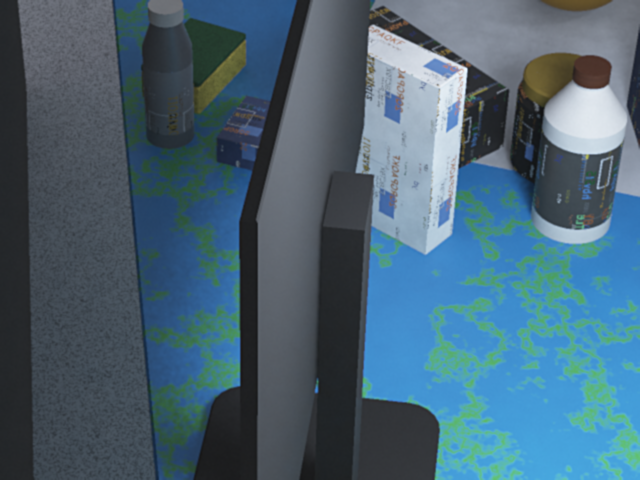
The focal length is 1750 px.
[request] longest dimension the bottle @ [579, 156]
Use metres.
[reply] 0.16 metres
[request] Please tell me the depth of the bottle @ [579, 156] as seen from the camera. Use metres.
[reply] 1.41 metres
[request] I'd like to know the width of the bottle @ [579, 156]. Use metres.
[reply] 0.07 metres
